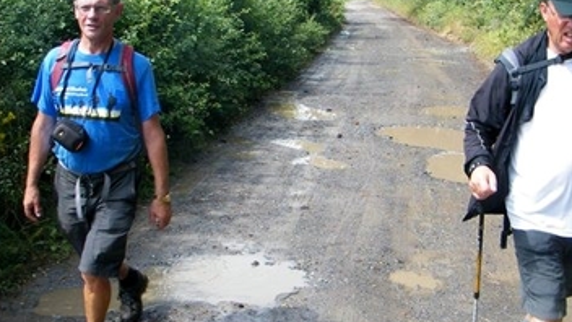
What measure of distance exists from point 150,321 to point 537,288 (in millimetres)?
2326

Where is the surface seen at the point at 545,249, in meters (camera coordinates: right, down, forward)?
(1.18, 0.40, 3.28)

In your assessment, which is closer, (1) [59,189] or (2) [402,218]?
(1) [59,189]

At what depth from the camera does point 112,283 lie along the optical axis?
16.4ft

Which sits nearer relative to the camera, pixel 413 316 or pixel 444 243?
pixel 413 316

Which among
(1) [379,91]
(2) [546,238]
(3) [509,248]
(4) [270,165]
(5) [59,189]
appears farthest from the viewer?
(1) [379,91]

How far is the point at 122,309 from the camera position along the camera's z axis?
4.47 m

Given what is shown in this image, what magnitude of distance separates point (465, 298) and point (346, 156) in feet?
12.1

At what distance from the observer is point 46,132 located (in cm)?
401

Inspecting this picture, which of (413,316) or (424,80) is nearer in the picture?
(413,316)

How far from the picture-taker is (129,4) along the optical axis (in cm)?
746

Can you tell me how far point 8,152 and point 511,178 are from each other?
4.02 m

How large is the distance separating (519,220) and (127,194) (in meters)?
2.01

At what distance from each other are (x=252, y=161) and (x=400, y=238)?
2.72 metres

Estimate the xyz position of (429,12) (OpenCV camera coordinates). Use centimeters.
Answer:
(586, -606, 2943)

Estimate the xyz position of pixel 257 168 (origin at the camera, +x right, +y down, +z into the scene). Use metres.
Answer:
(-0.30, 0.08, 7.89)

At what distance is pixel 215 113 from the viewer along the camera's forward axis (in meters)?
9.67

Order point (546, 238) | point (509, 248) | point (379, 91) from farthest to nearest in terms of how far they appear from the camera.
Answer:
1. point (379, 91)
2. point (509, 248)
3. point (546, 238)

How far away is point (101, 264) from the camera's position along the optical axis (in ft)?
12.7

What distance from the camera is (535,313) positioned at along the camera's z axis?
3.28 m

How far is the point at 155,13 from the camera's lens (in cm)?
826

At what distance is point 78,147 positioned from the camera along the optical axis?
3815 mm

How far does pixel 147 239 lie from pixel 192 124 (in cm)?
234
